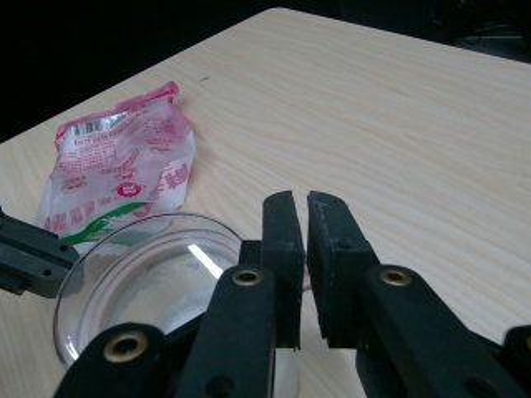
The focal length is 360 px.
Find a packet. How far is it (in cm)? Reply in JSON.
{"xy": [120, 176], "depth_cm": 31.4}
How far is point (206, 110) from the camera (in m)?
0.42
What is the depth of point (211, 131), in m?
0.39
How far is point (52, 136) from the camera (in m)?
0.44
